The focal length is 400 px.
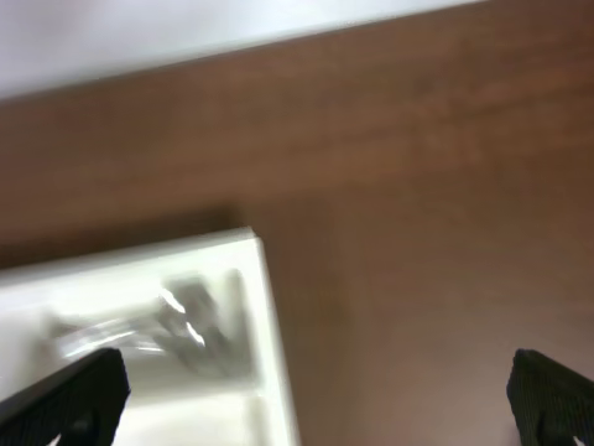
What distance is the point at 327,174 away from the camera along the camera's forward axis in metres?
0.367

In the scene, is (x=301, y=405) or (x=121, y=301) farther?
(x=121, y=301)

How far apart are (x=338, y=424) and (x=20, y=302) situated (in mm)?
288

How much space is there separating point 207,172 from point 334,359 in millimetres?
207

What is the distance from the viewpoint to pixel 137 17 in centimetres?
34.6

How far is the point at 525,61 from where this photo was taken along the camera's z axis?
35.0 centimetres

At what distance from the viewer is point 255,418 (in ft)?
1.158

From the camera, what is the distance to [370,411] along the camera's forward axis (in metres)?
0.342

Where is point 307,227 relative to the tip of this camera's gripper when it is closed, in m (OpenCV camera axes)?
(0.006, -0.031, 0.270)

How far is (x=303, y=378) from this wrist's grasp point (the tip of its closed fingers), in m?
0.278

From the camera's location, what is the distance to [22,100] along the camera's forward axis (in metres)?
0.420

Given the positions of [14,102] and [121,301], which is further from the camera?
[14,102]

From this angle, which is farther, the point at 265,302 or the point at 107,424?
the point at 265,302

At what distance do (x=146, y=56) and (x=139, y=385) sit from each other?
31.1 cm

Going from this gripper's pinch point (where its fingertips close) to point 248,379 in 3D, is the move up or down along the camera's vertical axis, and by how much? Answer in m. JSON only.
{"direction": "down", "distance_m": 0.090}

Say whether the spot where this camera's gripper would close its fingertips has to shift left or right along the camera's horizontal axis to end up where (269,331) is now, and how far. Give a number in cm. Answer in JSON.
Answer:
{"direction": "left", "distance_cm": 2.5}

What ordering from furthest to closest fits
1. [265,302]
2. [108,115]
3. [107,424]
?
[108,115] → [265,302] → [107,424]

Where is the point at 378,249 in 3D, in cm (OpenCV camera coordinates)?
(7.2, 2.4, 35.4)

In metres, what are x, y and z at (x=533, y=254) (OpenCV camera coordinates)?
(0.202, 0.027, 0.333)

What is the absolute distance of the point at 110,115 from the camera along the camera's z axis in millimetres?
404

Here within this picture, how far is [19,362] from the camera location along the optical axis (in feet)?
1.234

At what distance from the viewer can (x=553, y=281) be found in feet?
1.077

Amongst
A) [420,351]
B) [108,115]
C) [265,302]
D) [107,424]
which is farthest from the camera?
[108,115]

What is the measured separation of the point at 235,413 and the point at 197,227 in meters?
0.170

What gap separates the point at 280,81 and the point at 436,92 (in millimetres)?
145

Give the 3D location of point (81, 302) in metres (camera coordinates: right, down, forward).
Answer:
(-0.204, 0.075, 0.386)

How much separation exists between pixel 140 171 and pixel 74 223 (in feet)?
0.270
